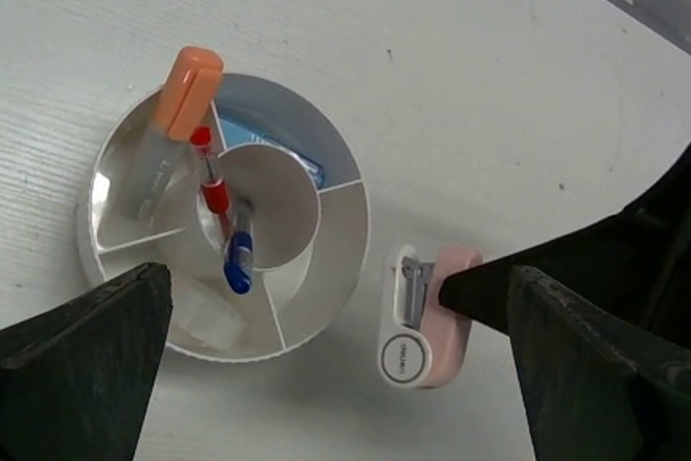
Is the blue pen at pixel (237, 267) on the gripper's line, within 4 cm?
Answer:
No.
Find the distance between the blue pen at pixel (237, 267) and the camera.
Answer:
Approx. 24.1 cm.
